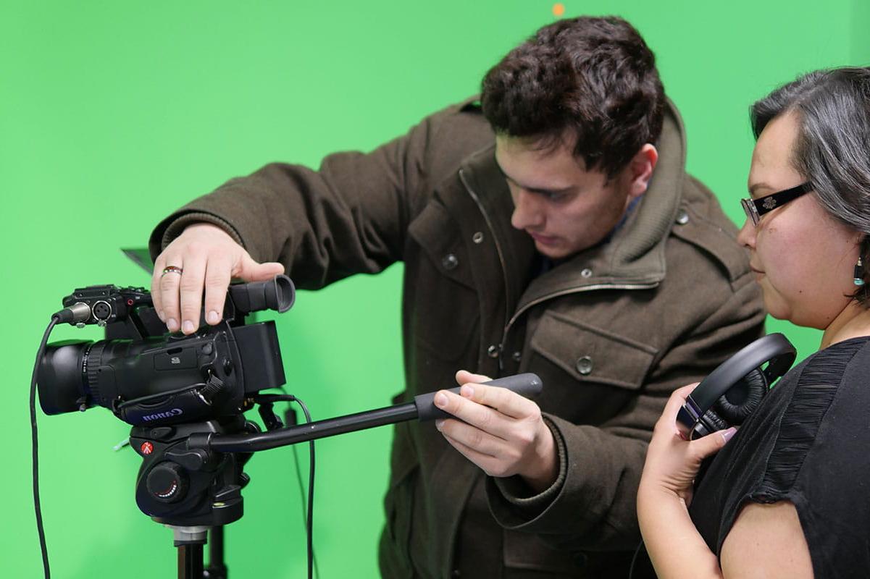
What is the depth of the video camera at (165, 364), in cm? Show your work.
Edges: (39, 360), (280, 351)
Physical size ≈ 27.6 cm
Apparent size = √((280 − 39)² + (360 − 351)²) = 241 px
Focal length ≈ 860 px
Distance = focal length × physical size ÷ apparent size = 860 × 27.6 ÷ 241 = 98.5 cm
